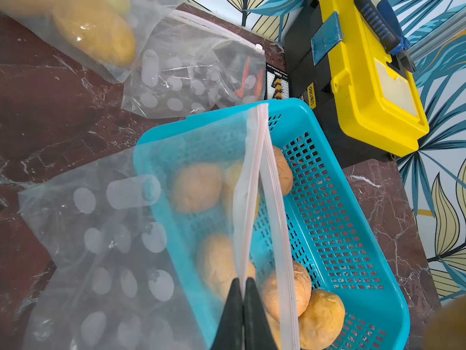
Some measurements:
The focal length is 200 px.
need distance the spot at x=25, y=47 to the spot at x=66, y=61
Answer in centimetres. The spot at x=25, y=47 and the spot at x=66, y=61 sit about 4.1 centimetres from each other.
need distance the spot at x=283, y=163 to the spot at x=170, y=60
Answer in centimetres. The spot at x=283, y=163 and the spot at x=170, y=60 sit about 25.4 centimetres from each other.
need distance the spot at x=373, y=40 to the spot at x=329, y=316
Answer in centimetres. The spot at x=373, y=40 and the spot at x=329, y=316 sit about 39.7 centimetres from each other.
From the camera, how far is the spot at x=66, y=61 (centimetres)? Seen from the camera, the spot at x=66, y=61 lies at a depth of 27.9 centimetres.
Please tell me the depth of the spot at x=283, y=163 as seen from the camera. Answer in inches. Measured from the camera, the spot at x=283, y=163 is 12.3 inches away.
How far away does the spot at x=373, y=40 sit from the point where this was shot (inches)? From the viewpoint of this photo, the spot at x=373, y=40 is 12.0 inches away.
